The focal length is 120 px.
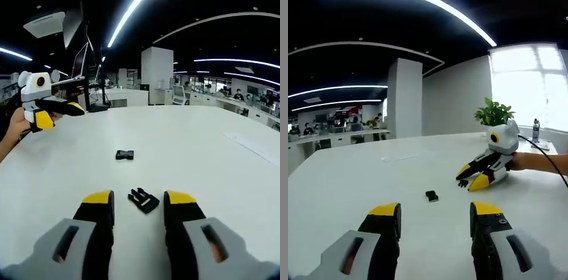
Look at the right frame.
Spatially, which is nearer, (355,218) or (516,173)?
(355,218)

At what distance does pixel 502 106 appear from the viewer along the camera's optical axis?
2.965 ft

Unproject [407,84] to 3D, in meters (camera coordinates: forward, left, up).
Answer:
(2.748, 0.504, 1.348)

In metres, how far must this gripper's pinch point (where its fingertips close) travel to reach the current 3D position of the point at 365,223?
0.073

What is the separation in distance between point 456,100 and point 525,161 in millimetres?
2939

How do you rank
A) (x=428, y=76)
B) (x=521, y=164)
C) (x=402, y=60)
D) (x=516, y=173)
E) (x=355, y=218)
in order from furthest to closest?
(x=428, y=76) > (x=402, y=60) > (x=516, y=173) > (x=521, y=164) > (x=355, y=218)

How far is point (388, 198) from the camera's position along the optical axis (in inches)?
8.87

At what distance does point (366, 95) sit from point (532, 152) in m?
5.710

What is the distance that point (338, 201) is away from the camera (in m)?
0.188

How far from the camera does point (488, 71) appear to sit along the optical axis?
2.121 m

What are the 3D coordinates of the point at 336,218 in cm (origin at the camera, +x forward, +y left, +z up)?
(13.9, 16.4, -13.4)

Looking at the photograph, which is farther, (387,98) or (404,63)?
(387,98)

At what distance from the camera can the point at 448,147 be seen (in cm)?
70.1

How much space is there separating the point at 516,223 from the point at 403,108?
2.911 m

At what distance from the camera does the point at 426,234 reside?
13.7 cm

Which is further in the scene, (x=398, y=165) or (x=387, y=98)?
(x=387, y=98)

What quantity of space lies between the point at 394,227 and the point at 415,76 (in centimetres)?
323.5

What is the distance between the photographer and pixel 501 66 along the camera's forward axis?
6.206 feet

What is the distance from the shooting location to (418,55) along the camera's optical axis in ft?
8.498

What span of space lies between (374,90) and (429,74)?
8.253 ft

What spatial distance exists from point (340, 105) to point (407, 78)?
3.600m

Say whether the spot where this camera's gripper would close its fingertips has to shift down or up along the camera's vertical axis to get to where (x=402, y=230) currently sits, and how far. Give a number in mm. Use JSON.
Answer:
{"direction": "down", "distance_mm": 75}

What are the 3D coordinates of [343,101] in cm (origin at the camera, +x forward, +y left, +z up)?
(428.4, 367.1, 174.0)

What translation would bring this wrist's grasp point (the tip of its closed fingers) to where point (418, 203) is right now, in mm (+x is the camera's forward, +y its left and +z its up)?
(93, 20, -63)

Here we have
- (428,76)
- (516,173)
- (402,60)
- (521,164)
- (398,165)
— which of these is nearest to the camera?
(521,164)

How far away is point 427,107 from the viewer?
393.6 centimetres

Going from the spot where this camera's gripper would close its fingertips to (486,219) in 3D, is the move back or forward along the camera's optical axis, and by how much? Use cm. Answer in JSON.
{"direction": "back", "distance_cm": 5.5}
